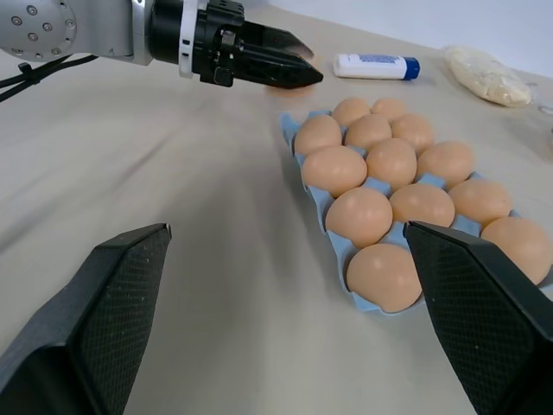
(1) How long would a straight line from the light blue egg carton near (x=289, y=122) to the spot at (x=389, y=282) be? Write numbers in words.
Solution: twenty-one centimetres
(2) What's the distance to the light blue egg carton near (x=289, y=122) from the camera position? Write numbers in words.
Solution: thirty-five centimetres
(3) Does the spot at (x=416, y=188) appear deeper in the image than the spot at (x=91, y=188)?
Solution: no
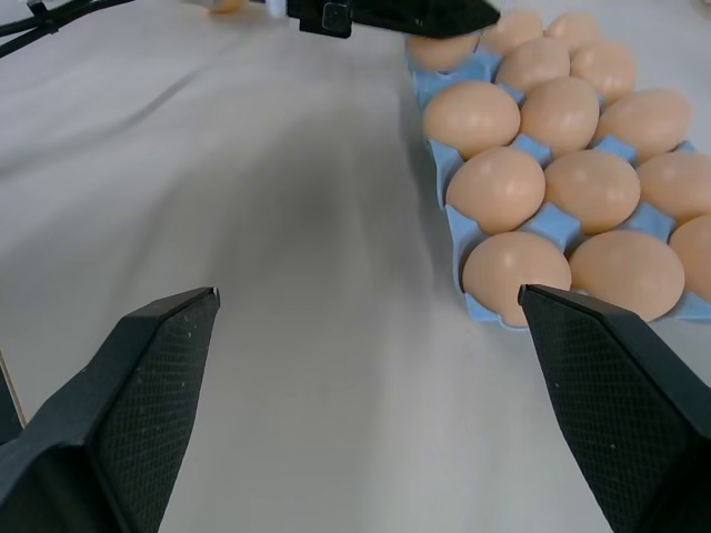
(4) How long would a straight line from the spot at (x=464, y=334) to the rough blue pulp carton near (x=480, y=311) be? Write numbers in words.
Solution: three centimetres
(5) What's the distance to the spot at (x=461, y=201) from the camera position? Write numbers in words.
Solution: twenty-one centimetres
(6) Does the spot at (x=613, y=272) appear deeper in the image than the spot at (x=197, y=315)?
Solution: yes
